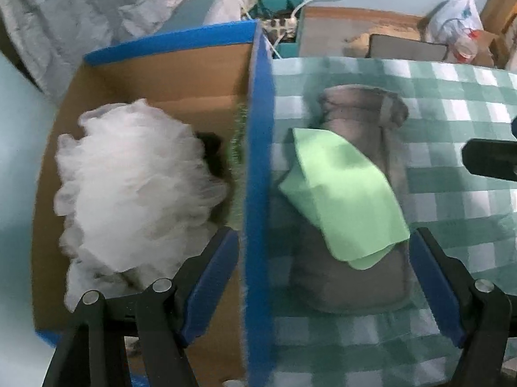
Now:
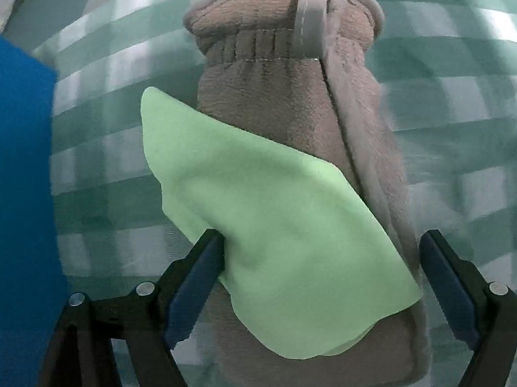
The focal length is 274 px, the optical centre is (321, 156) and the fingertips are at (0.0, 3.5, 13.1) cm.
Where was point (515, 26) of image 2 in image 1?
[509, 112]
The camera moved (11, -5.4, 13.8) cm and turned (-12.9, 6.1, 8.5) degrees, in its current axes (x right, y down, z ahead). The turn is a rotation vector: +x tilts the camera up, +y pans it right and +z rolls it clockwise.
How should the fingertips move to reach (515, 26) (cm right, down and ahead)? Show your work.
Same point in image 1: (509, 112)
Lens distortion: too large to triangulate
Estimated depth ~ 16.7 cm
Right of the camera ~ 16.2 cm
Down from the camera ~ -11.0 cm
From the fingertips = (right, down, depth) - fingertips = (16.2, -11.0, 16.7) - (0.0, 3.5, 13.1) = (16.2, -14.5, 3.6) cm
Would closing now pinch that exact spot? no
